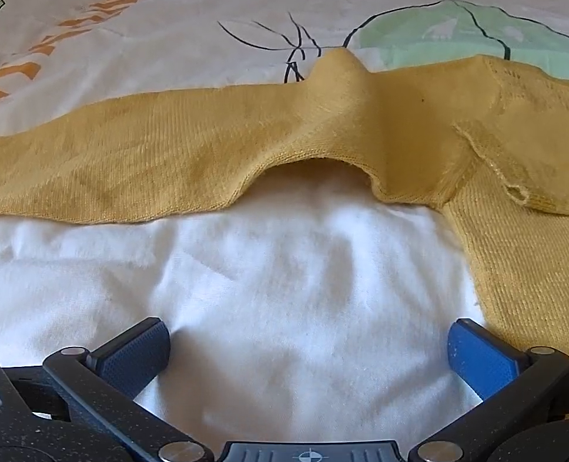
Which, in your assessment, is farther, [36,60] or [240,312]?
[36,60]

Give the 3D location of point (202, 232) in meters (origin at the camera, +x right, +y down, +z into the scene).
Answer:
(-0.032, 0.001, 0.167)

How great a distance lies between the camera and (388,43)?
32.4 centimetres

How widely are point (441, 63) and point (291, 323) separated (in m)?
0.231

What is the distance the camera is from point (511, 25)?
35.6 cm

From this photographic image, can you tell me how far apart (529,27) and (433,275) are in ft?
1.173

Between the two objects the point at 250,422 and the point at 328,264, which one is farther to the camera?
the point at 328,264

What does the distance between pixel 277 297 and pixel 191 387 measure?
0.042 meters

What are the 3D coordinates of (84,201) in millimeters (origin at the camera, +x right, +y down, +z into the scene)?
(-87, -12, 177)

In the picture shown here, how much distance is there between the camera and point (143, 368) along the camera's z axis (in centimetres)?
11.1

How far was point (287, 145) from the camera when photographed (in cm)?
17.2

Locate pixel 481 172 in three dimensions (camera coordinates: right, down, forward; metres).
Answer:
(0.089, -0.027, 0.184)

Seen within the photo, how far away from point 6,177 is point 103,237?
89 millimetres

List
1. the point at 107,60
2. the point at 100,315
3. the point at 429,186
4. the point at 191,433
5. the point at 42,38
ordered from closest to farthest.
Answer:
the point at 191,433
the point at 100,315
the point at 429,186
the point at 107,60
the point at 42,38

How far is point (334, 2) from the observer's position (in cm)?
41.5

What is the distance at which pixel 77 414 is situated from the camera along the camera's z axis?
7.5cm

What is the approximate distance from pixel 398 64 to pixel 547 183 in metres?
0.155

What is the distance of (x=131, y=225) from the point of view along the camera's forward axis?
0.171m

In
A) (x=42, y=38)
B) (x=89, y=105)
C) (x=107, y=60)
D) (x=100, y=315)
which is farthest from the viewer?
(x=42, y=38)

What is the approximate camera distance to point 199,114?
0.761 feet

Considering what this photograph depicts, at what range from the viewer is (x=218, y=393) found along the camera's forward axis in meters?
0.118

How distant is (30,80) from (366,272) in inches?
12.16

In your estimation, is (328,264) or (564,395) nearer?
(564,395)
